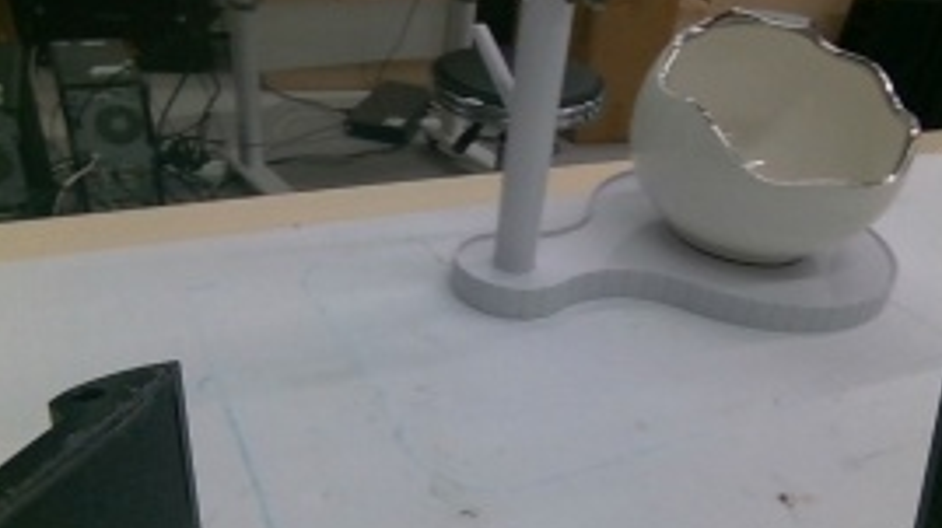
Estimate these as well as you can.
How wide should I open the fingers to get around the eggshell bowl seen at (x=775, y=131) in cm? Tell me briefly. Approximately 12.7 centimeters.
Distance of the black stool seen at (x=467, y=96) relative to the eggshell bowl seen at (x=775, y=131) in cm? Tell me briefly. I'd say 91.0 centimeters.
